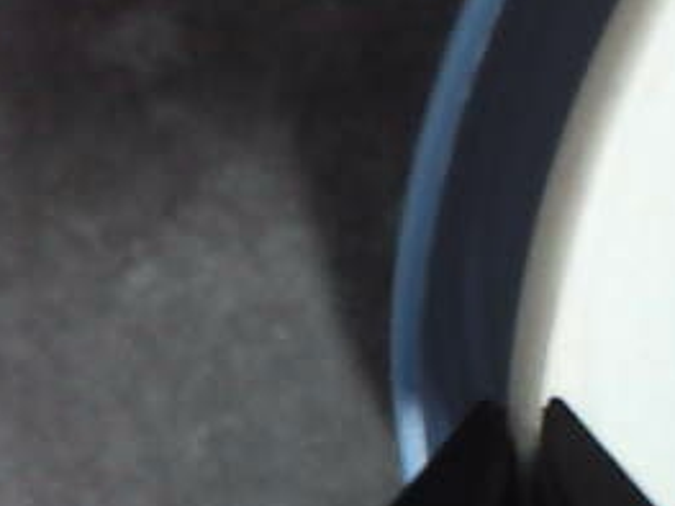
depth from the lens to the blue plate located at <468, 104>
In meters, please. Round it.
The distance between the camera and the blue plate located at <468, 104> comes out to 0.13 m.
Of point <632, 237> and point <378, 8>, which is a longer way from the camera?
From the camera's viewpoint, the farther of point <632, 237> and point <378, 8> is point <378, 8>.
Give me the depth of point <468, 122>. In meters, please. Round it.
The photo places point <468, 122> at a depth of 0.13 m.
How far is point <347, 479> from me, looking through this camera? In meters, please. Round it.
Relative to the camera, point <347, 479> sits at a depth of 0.18 m.
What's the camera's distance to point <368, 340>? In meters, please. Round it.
Looking through the camera, point <368, 340> is about 0.17 m away.
